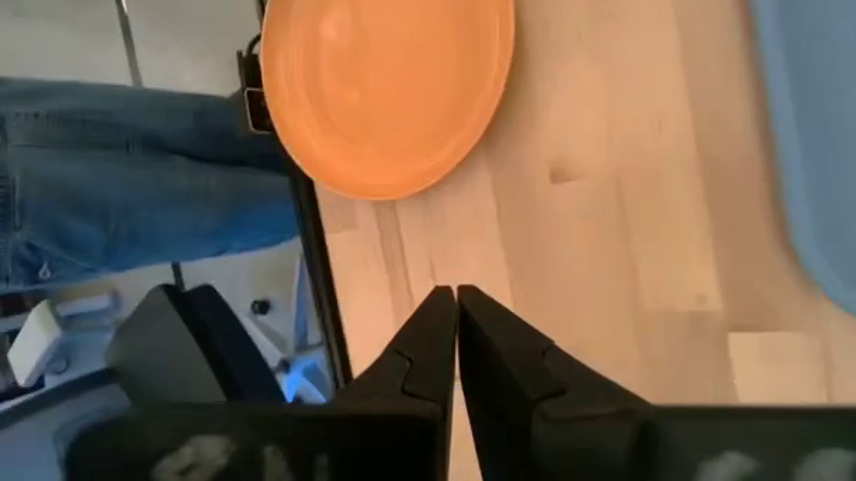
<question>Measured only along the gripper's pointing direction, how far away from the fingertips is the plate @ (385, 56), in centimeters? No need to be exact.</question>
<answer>32 centimeters</answer>
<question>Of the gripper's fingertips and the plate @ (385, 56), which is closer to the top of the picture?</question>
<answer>the plate @ (385, 56)</answer>
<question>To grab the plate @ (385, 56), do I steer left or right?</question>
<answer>left</answer>
